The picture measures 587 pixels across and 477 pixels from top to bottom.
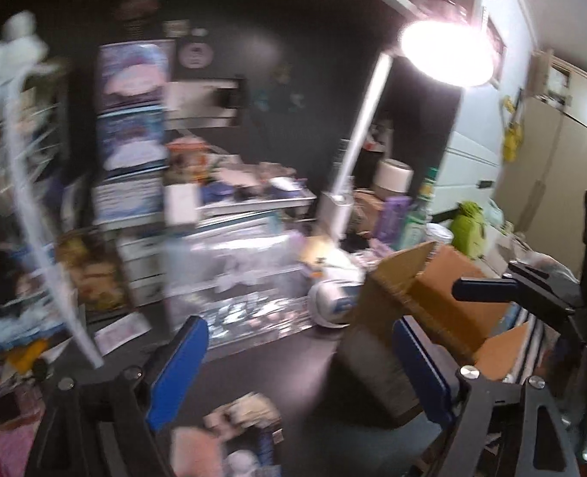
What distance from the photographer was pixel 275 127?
21.21 inches

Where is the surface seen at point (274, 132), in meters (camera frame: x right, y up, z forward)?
(-0.043, 0.231, 0.545)

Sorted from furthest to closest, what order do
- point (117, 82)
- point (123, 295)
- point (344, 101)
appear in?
point (344, 101) → point (123, 295) → point (117, 82)

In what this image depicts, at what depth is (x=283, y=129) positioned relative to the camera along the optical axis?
551 millimetres

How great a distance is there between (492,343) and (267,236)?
1.208 ft

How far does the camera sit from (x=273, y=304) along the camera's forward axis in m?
0.400

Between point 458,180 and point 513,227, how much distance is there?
68.31 inches

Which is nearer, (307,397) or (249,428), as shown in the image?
(249,428)

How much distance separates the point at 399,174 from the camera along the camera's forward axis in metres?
0.602

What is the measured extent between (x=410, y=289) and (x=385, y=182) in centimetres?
32.7

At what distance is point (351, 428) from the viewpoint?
267mm

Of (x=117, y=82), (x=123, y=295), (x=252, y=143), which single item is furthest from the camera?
(x=252, y=143)

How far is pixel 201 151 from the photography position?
1.221 ft

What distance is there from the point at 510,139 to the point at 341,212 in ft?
7.291

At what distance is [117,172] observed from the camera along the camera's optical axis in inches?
10.86

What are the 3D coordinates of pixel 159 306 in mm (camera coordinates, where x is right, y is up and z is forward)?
(-219, -108, 382)

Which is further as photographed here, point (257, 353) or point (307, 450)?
point (257, 353)

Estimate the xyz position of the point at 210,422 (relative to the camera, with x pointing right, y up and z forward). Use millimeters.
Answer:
(-96, -208, 236)

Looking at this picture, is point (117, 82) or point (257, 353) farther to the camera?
point (257, 353)

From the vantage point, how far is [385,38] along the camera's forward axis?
20.86 inches

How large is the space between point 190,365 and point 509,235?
2.155 m

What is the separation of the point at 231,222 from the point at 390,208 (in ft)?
1.322

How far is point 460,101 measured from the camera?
0.480 metres
